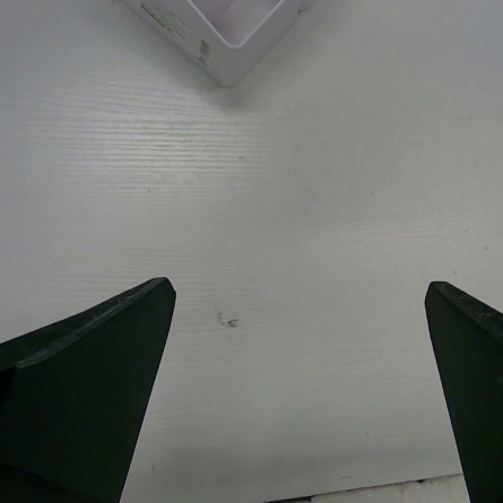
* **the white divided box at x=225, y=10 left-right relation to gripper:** left
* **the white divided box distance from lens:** 35.1 centimeters
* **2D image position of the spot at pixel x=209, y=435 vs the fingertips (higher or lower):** lower
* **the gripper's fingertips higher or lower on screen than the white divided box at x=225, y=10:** lower
